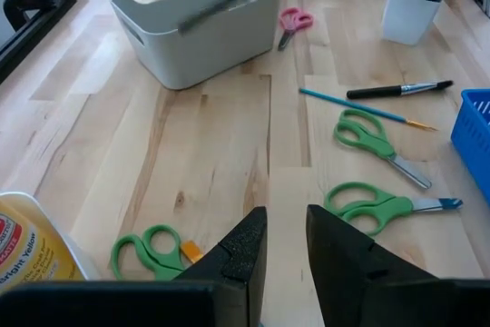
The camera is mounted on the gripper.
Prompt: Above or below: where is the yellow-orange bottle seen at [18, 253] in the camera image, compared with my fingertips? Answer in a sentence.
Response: In the camera image, the yellow-orange bottle seen at [18, 253] is below the fingertips.

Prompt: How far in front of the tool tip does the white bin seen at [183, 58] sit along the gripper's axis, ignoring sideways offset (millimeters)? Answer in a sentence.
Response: Depth-wise, along the approach, the white bin seen at [183, 58] lies in front of the fingers by 265 millimeters.

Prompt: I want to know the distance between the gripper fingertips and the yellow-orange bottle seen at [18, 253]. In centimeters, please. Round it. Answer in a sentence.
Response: Measured at the fingertips, my distance to the yellow-orange bottle seen at [18, 253] is 16 centimeters.

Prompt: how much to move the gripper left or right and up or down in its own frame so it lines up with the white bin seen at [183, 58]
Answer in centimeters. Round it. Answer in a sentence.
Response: Move the gripper 10 centimeters to the left and 6 centimeters up.

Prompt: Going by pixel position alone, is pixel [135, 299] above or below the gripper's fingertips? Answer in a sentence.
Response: In the picture, pixel [135, 299] is below the gripper's fingertips.

